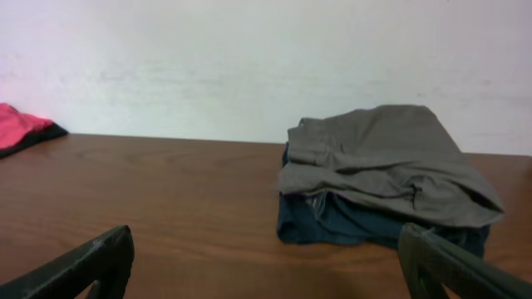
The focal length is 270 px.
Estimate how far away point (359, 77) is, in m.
0.555
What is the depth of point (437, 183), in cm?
30.4
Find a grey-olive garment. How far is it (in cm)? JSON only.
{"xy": [350, 161], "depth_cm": 34.3}
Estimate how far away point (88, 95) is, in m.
0.627
